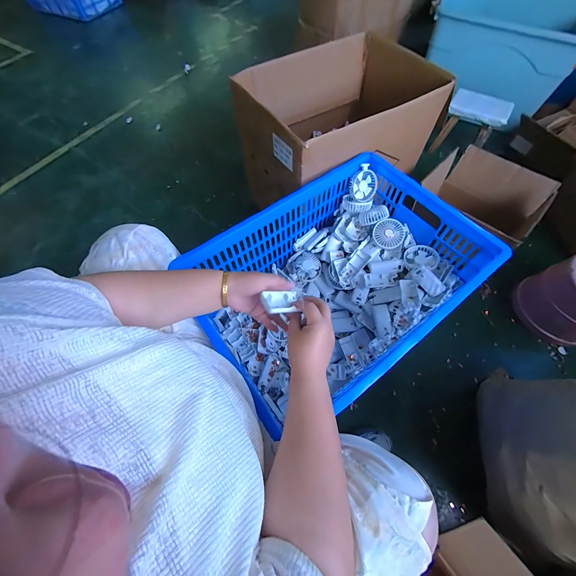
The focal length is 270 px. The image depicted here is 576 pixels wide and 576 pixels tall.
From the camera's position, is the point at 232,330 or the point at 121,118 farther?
the point at 121,118

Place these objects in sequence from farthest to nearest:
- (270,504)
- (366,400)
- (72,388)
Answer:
(366,400), (270,504), (72,388)

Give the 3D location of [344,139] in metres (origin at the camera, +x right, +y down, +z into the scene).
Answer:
(0.149, -0.391, 0.704)

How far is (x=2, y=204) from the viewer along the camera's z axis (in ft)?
3.866

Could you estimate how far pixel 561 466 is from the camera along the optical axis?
442 mm

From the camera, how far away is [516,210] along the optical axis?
0.911 metres

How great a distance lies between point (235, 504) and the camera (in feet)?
0.820

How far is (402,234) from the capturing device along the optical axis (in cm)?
75.6

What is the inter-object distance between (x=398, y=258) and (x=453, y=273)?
143mm

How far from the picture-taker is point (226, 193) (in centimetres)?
123.1

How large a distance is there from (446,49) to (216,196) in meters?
1.159

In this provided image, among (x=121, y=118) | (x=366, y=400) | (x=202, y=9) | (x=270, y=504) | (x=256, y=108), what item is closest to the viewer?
(x=270, y=504)

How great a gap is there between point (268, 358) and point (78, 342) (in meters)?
0.561

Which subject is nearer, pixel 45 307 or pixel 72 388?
pixel 72 388

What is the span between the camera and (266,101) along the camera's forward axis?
908 millimetres

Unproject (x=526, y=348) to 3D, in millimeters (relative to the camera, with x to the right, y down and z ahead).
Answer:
(749, 188, 843)

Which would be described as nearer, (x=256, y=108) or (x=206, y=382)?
(x=206, y=382)

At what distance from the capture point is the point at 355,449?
411 millimetres

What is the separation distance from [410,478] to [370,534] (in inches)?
3.53

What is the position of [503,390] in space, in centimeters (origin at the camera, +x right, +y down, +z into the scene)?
(53.4, 25.3, 66.7)

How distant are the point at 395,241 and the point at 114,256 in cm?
68.3

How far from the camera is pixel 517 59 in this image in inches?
41.66

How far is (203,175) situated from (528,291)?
1353mm
